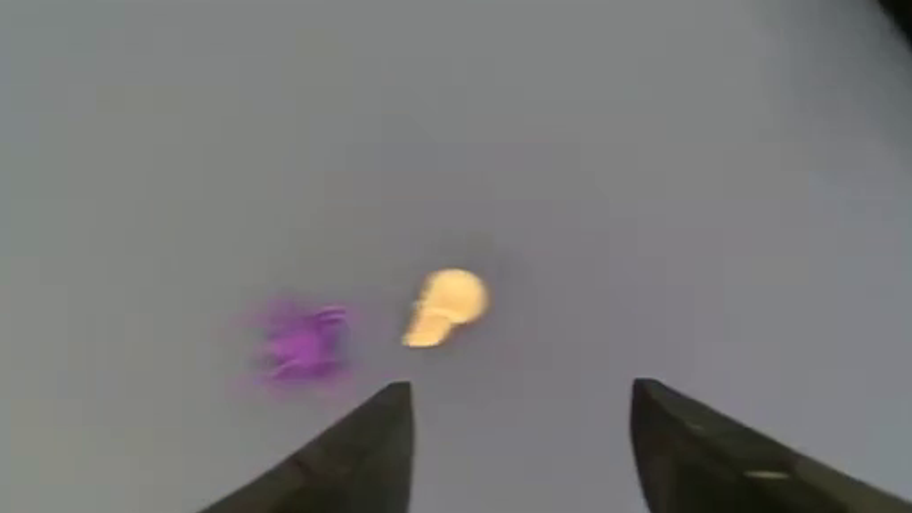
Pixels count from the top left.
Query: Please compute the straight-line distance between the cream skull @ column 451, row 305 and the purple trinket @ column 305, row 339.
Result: 4.1 centimetres
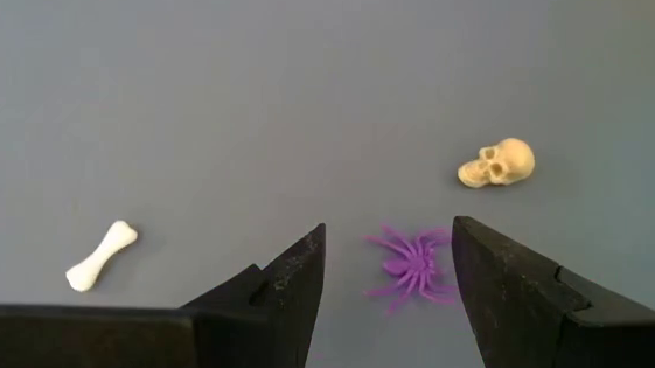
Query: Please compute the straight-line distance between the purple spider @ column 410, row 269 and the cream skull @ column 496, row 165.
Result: 4.5 centimetres
